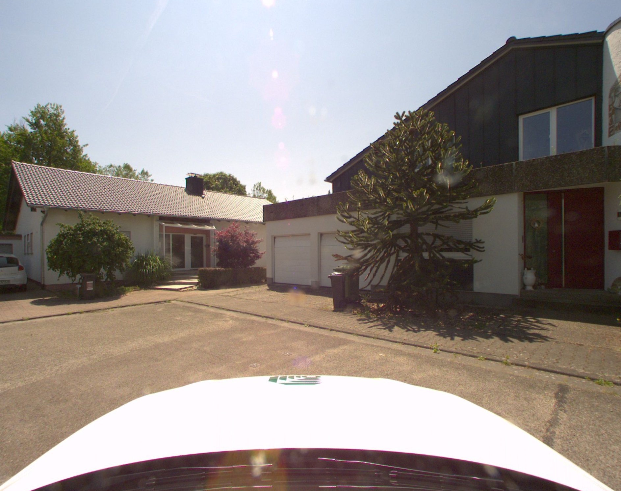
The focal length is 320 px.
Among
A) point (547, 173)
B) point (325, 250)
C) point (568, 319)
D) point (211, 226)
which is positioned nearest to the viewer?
point (568, 319)

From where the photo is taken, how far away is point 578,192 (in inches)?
336

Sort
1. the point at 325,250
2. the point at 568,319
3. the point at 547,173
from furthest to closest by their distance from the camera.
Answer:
the point at 325,250
the point at 547,173
the point at 568,319

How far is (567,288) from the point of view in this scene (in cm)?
837

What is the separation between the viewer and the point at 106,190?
17000 mm

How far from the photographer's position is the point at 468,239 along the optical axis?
9128mm

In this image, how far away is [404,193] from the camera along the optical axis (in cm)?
911

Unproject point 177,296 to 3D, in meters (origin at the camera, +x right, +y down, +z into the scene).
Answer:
(-5.07, 1.90, 11.68)

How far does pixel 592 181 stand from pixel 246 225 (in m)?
17.3

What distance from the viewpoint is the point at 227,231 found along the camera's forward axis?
1634cm

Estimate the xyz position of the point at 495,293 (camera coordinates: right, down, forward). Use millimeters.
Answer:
(4782, 1261, 8654)

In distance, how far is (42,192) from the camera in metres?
13.6

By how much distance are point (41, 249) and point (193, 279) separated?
6.38 m

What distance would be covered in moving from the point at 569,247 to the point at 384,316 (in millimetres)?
5152

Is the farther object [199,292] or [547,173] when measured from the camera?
[199,292]

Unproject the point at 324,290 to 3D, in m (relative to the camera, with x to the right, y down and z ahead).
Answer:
(0.45, 1.65, 11.81)

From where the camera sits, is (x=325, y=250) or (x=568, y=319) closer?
(x=568, y=319)

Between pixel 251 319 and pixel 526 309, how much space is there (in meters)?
6.44

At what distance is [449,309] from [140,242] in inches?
576

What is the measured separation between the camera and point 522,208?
8746 mm

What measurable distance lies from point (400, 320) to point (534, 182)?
15.4 feet

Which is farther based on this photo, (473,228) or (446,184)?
(473,228)

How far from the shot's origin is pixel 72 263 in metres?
11.0
